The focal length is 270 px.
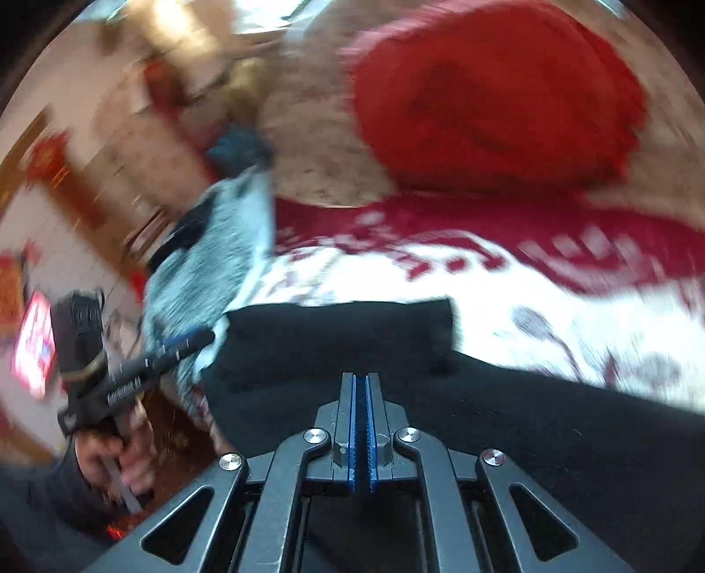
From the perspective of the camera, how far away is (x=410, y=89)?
24.6 cm

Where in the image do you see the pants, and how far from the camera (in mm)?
[334,339], 188 mm

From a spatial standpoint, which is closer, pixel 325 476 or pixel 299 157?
pixel 325 476

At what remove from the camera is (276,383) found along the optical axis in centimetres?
20.9

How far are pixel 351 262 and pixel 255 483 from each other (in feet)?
0.824

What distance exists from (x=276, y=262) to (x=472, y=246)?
14.26 inches

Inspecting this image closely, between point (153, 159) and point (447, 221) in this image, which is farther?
point (153, 159)

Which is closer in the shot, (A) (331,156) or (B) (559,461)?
(B) (559,461)

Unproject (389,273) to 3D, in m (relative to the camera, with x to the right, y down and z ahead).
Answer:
(0.031, -0.034, 0.238)

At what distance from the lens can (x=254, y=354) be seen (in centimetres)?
25.0

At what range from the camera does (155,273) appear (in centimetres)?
46.6

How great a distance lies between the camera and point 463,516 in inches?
1.79

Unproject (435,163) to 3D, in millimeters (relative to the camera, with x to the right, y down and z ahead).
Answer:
(104, -190, 301)

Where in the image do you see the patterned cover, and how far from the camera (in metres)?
(528,300), 0.144 metres

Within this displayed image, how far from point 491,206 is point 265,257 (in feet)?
1.286

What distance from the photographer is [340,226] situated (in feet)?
1.309

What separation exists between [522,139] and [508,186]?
6.1 cm

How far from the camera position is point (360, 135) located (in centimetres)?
37.1

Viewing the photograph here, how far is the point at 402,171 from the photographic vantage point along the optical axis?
359mm
